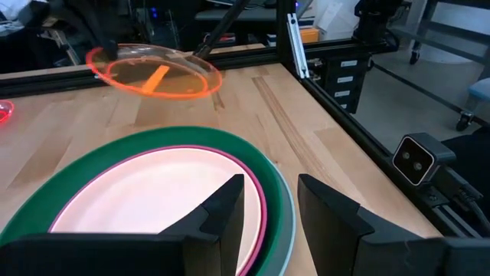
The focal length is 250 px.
Give me the in-plane correction for aiming the gripper at the green plate at pixel column 31, row 221. (in cm) Use signs: + is left and down.
Answer:
[21, 10]
Along the approach direction, how far must the gripper still advance to reach the green plate at pixel column 31, row 221, in cm?
Answer:
9
